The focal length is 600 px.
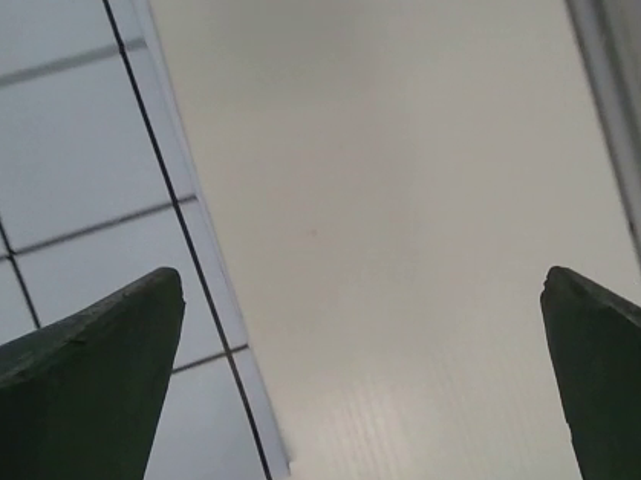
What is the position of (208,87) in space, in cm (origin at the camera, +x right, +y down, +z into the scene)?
(-5.7, -7.9, 31.0)

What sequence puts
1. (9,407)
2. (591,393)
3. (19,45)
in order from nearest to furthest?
(9,407) → (591,393) → (19,45)

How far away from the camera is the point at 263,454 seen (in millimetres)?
326

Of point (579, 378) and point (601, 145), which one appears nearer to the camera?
point (579, 378)

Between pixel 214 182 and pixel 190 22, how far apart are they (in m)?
0.08

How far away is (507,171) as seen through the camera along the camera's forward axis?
328 millimetres

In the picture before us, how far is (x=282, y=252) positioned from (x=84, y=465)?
0.725 feet

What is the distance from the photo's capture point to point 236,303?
319mm

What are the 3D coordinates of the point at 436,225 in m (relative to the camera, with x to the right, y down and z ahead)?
(0.064, -0.008, 0.327)

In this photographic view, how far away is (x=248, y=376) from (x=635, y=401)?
0.25 meters

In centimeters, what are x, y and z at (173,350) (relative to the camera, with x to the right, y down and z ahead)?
(-3.5, 2.6, 14.6)

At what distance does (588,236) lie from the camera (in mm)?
335

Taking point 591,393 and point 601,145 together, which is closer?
point 591,393

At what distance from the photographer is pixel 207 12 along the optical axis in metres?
0.31

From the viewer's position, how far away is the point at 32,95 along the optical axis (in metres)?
0.30

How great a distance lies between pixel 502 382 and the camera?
1.103ft

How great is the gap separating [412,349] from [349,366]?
0.117 ft

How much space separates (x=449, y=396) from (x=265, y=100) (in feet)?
0.63

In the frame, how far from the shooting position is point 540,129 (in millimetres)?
329

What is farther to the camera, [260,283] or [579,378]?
[260,283]

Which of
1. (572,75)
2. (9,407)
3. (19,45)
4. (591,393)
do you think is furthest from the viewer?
(572,75)

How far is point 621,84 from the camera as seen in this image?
33.8 cm

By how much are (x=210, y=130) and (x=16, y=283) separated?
12.2cm
